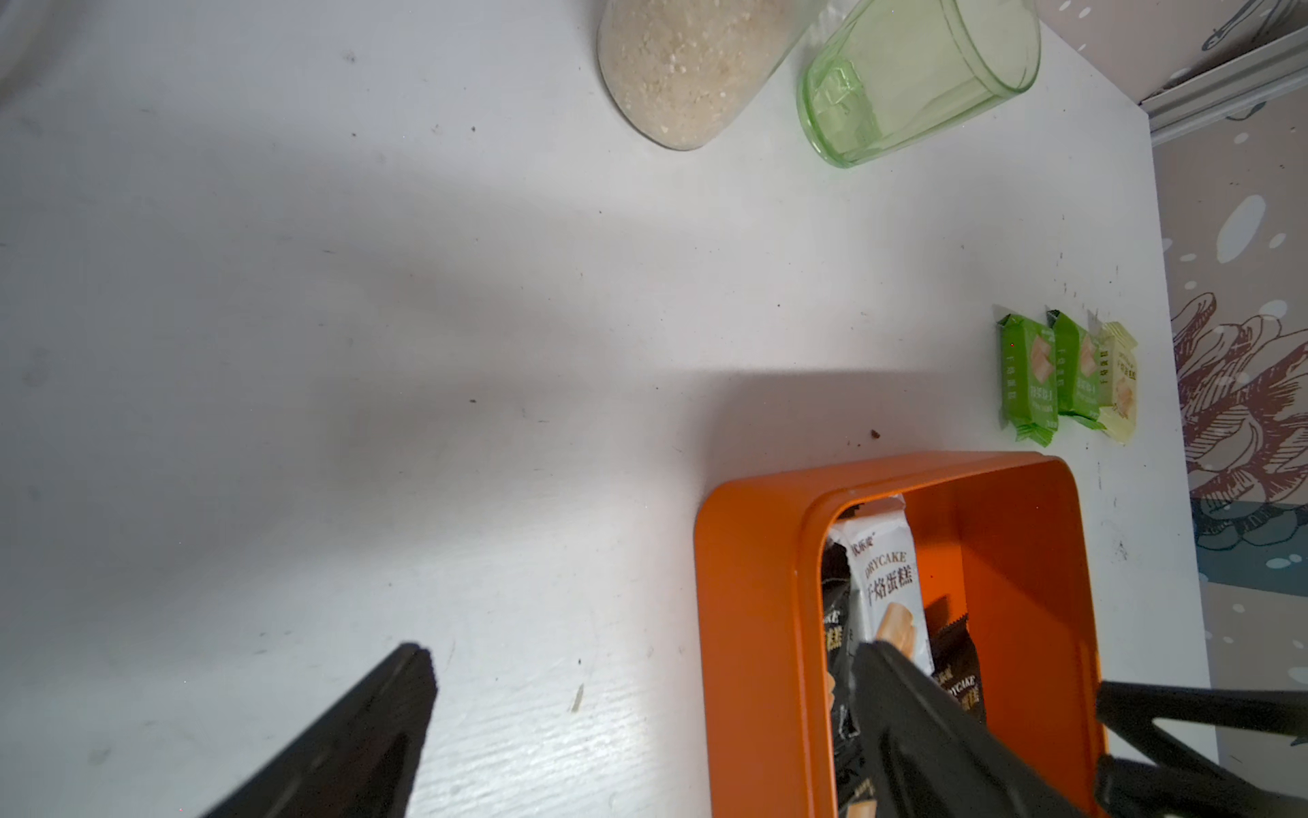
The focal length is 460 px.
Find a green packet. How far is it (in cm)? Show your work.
Location: (1073, 342)
Edge pixels: (1071, 318), (1082, 424)
Span in pixels = sqrt((1082 - 1071)**2 + (424 - 318)**2) = 107 px
True span ~ 7.5 cm
Distance = focal length * true span / span in pixels = 460 * 7.5 / 107 = 32.2 cm
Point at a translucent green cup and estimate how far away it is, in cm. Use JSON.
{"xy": [920, 63], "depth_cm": 18.2}
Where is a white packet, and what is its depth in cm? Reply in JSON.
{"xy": [874, 535], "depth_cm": 18.4}
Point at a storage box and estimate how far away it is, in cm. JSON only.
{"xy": [992, 506], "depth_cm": 25.2}
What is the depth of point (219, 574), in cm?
11.6
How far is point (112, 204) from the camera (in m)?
0.113
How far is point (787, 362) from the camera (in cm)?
21.7
